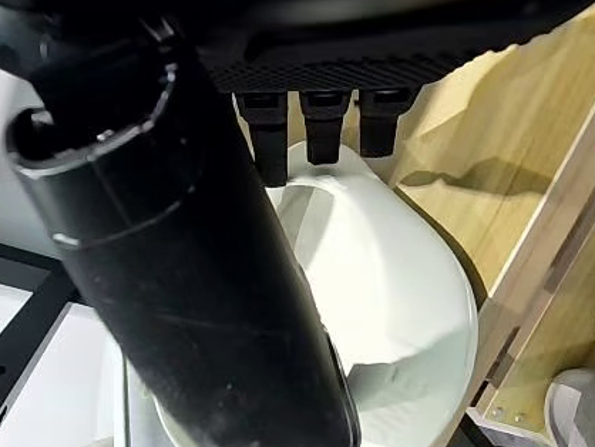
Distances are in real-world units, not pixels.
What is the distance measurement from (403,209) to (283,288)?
3.95 inches

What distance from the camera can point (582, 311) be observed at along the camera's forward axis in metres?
0.453

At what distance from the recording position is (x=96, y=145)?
50mm

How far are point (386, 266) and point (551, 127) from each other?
0.072m

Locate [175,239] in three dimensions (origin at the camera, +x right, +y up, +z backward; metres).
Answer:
(-0.016, -0.002, -0.057)

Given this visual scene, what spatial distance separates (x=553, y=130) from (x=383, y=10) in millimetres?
123

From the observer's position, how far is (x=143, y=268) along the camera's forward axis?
2.27 inches

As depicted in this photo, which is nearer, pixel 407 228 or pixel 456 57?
pixel 456 57

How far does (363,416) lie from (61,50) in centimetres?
12.9

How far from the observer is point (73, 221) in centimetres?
5.2

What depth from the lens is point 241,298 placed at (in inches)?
2.58

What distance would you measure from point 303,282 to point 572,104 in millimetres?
121

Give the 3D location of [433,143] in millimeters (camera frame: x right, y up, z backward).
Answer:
(62, 38, -203)

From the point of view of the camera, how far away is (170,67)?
5.2 centimetres

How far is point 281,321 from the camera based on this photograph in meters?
0.072

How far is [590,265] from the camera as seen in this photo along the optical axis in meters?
0.442

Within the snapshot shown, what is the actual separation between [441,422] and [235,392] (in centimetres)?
8.5

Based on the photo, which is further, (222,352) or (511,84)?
(511,84)

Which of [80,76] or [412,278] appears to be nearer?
[80,76]

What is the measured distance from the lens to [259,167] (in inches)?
5.67

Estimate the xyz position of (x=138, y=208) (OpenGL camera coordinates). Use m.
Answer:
(-0.020, 0.002, -0.053)
